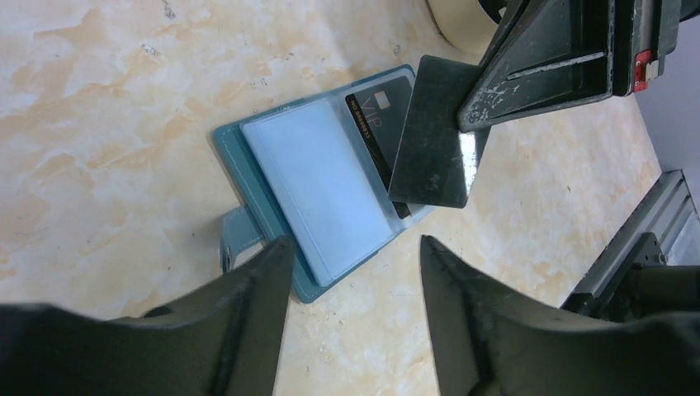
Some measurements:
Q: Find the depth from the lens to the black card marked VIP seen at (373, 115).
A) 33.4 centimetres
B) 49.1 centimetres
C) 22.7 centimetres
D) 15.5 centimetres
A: C
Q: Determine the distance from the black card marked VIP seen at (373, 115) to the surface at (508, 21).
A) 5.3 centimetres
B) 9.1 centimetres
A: B
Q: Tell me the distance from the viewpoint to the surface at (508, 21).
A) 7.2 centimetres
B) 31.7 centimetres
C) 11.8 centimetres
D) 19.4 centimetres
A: D
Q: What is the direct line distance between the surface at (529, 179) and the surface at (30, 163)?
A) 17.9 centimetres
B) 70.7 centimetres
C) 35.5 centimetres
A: C
